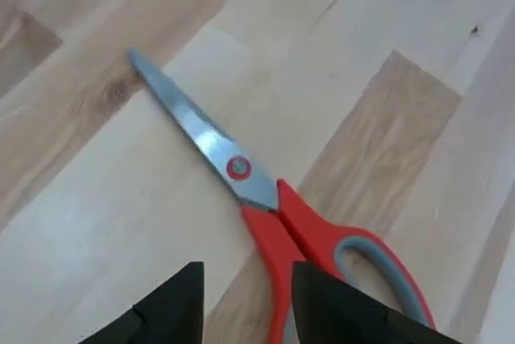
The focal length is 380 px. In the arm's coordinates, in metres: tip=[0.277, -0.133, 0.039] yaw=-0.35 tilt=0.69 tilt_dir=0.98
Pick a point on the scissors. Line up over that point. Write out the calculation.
Scissors: pixel (296, 235)
Spot straight below the gripper: (217, 297)
Offset right in the image ≈ 0.034 m
Offset up in the image ≈ 0.027 m
Image right, in the arm's axes = (cos(yaw), sin(yaw)) = (cos(-0.35), sin(-0.35)) = (0.939, -0.343)
Image up, in the arm's axes = (-sin(yaw), cos(yaw)) = (0.343, 0.939)
Move = offset right * image right + offset up * image up = 0.034 * (0.939, -0.343) + 0.027 * (0.343, 0.939) = (0.041, 0.014) m
Target = tip + move = (0.277, -0.133) + (0.041, 0.014) = (0.318, -0.119) m
Distance to move = sqrt(0.041^2 + 0.014^2) = 0.043 m
Lined up to begin with (within 0.02 m)? 0.043 >= 0.02, so no
